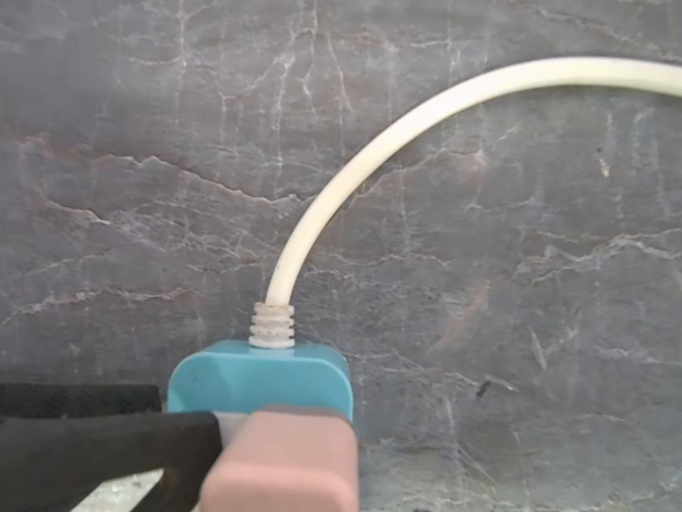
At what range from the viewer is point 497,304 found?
149 mm

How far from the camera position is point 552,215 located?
15.2 cm

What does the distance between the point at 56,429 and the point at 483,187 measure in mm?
132

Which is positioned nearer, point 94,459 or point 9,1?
point 94,459

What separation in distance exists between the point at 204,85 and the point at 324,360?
0.097 m

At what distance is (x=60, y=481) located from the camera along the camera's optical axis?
74mm

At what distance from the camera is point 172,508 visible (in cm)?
9.5

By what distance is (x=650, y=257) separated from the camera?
15.2 cm

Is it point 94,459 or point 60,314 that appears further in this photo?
point 60,314

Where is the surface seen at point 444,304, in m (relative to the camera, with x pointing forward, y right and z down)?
(0.148, 0.032, 0.015)

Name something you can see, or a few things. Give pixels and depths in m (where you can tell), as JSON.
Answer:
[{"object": "teal socket strip", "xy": [262, 387], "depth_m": 0.114}, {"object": "white cord", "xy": [406, 121]}]

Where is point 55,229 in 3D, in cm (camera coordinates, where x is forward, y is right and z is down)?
(14.7, -9.9, -0.9)

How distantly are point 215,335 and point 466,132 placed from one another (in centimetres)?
10.2

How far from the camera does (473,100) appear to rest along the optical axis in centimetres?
14.7

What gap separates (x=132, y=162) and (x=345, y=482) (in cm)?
12.4

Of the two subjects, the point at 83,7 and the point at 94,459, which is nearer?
the point at 94,459

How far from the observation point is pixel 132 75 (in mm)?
153

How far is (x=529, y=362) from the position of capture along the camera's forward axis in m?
0.147
